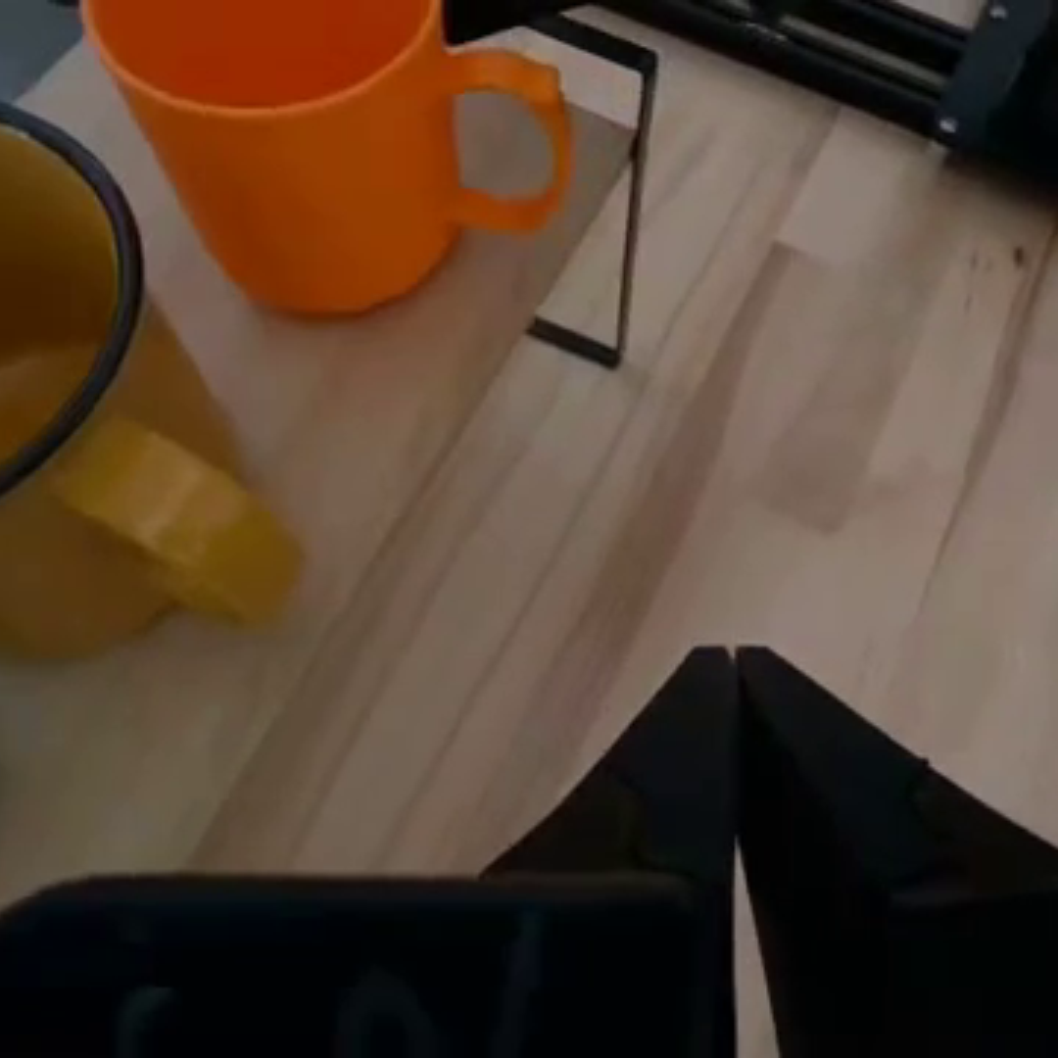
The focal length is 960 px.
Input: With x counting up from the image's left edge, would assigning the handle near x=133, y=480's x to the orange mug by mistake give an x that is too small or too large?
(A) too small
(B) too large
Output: A
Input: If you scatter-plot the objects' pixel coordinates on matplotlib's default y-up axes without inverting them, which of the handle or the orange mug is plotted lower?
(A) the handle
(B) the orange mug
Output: B
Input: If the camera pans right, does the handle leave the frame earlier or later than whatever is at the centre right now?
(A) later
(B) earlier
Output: B
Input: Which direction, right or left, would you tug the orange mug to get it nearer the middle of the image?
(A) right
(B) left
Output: A
